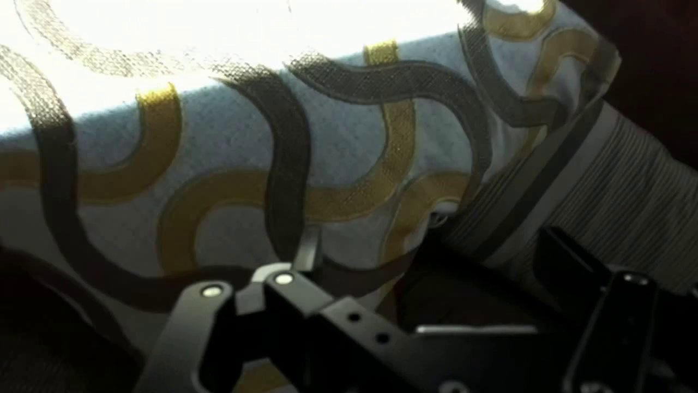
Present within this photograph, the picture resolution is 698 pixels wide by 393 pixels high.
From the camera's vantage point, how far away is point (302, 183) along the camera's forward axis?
24.1 centimetres

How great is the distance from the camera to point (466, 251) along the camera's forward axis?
66.4 centimetres

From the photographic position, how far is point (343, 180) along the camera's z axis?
247 mm

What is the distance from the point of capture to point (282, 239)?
0.809 feet

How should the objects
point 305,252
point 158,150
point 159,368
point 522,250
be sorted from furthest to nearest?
point 522,250 → point 158,150 → point 305,252 → point 159,368

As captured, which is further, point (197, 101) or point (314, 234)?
point (197, 101)

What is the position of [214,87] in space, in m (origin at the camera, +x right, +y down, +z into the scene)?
(-0.077, -0.062, 0.222)

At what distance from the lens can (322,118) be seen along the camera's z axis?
238 mm

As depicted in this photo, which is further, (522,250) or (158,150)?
(522,250)

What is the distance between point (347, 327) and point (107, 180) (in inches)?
7.46

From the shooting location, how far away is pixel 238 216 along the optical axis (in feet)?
0.771

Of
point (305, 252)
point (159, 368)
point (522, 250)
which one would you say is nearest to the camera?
point (159, 368)

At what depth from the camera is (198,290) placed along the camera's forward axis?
0.106m

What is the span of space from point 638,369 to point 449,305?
55.7cm

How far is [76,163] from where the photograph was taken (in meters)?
0.212

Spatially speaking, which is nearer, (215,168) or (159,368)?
(159,368)

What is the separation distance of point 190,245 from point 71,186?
68 mm

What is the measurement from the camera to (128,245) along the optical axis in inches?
9.00

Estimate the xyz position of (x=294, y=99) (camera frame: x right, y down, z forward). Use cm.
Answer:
(-3.4, -5.7, 23.2)

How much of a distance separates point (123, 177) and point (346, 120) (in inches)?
5.07

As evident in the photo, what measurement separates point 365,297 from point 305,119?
0.126 m

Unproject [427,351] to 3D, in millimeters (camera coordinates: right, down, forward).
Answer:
(15, 30, 79)

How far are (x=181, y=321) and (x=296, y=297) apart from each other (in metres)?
0.028
